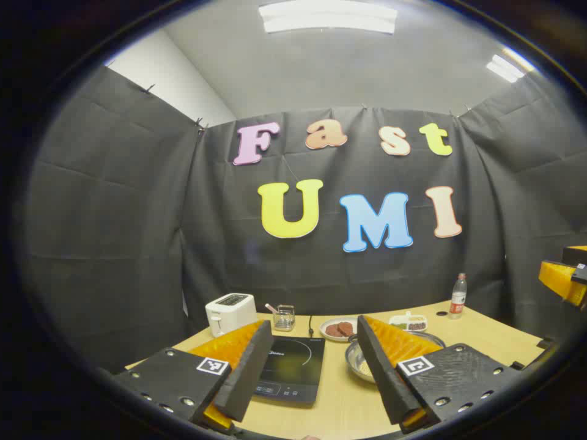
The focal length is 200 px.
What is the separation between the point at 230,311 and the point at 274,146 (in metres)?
1.089

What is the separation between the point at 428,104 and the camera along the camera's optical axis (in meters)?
1.728

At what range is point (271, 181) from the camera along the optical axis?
112.5 cm

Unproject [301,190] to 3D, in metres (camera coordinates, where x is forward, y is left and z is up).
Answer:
(1.076, -0.041, 0.188)

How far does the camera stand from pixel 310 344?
20.68 inches

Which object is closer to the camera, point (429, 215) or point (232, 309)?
point (232, 309)

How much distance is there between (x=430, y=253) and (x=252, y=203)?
1.062 metres

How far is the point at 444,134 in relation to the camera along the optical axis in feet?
3.162

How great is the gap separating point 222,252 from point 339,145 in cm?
101.2

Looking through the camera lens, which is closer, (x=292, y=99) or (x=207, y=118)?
(x=207, y=118)

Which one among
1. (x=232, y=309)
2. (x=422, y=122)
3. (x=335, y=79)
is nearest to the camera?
(x=232, y=309)

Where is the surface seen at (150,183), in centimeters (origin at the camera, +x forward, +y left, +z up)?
(93.0, 86.6, 24.9)

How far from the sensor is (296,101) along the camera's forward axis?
2331 mm

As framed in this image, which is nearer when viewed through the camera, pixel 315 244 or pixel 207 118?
pixel 315 244

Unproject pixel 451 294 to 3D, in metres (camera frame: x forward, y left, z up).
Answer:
(0.781, -0.905, -0.498)

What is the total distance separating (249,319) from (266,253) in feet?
1.379

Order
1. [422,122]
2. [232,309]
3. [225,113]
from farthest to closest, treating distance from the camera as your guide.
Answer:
[225,113] → [422,122] → [232,309]

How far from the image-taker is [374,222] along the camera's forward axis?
37.77 inches

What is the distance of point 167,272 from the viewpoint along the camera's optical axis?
3.084ft

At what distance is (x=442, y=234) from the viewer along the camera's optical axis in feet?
2.836

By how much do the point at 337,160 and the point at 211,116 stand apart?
1994 millimetres

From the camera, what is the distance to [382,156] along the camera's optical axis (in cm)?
103.9

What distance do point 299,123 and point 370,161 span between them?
1.926 ft
